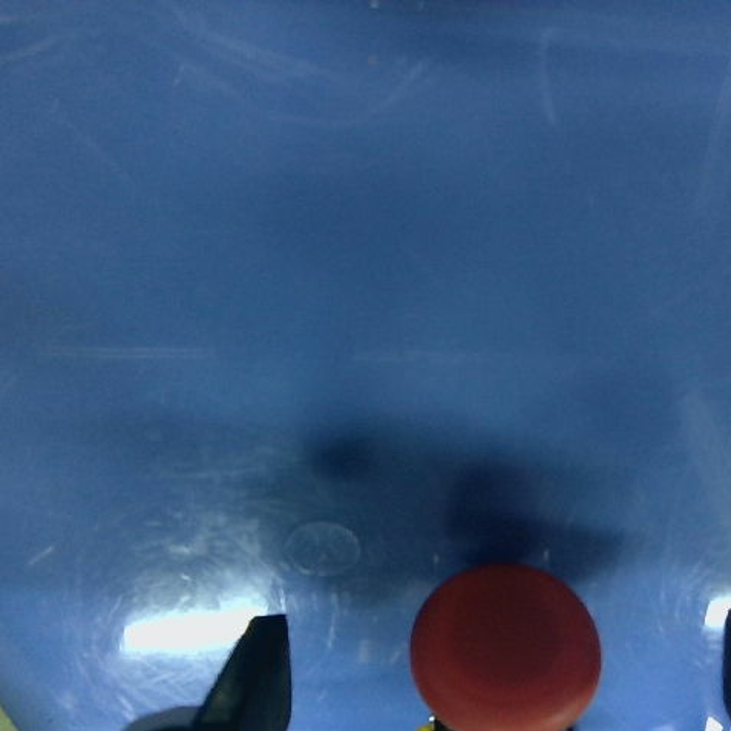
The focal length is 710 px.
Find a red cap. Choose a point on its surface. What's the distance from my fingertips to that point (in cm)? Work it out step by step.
Where the fingertips would meet: pixel (500, 625), depth ≈ 16.0 cm
Red cap: pixel (504, 639), depth ≈ 14.2 cm
Forward = object depth − fingertip depth = 14.2 − 16.0 = -1.8 cm
Right of the fingertips ≈ -0.1 cm
Down from the fingertips ≈ -0.4 cm
Distance = √(forward² + right² + down²) = √((-1.8)² + (-0.1)² + (-0.4)²) = 1.8 cm
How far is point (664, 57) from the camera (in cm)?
10.4
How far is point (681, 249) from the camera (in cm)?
12.1
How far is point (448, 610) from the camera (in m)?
0.147
